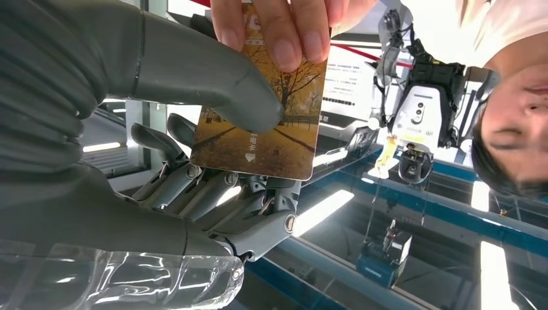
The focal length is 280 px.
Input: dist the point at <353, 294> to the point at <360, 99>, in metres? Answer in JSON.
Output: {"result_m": 5.12}
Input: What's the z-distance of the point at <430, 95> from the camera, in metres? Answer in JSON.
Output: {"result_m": 1.59}
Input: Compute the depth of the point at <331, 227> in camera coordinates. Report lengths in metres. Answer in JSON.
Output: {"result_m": 3.38}
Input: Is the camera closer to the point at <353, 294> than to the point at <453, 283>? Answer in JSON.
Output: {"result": true}
